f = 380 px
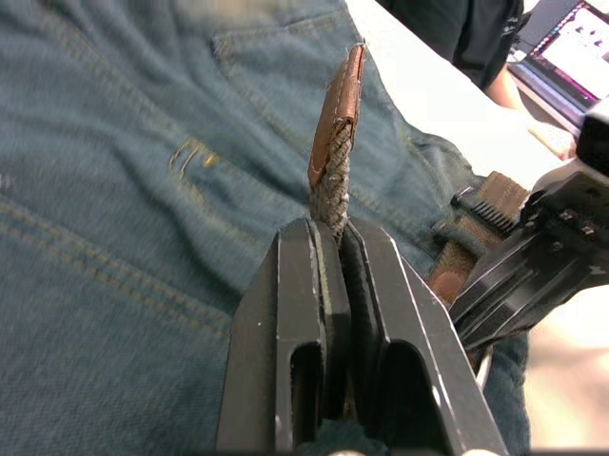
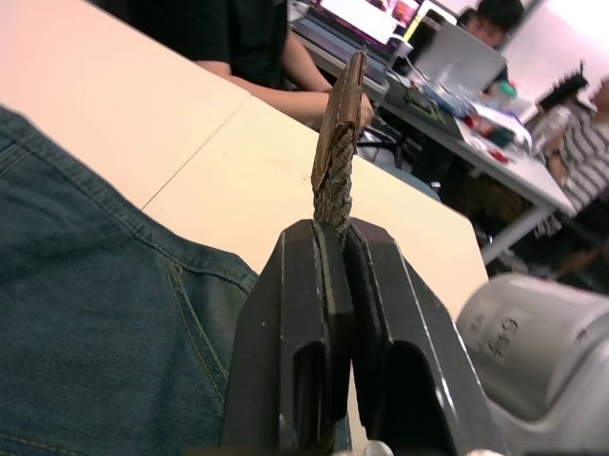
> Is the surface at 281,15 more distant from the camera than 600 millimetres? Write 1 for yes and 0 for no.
1
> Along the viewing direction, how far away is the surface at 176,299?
Roughly 269 millimetres
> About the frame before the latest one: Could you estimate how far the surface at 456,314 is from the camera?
Roughly 157 millimetres
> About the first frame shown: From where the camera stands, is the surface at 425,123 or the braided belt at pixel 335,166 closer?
The braided belt at pixel 335,166
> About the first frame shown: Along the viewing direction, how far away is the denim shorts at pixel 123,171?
Roughly 174 millimetres
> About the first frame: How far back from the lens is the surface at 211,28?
Roughly 250 millimetres
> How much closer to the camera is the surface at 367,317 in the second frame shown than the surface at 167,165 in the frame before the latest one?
122 millimetres
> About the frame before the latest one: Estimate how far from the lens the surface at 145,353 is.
Roughly 135 millimetres
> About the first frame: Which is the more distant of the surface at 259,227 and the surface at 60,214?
The surface at 259,227
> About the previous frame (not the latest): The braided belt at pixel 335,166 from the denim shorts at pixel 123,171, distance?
Roughly 127 millimetres
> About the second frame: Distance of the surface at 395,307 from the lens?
Roughly 62 millimetres
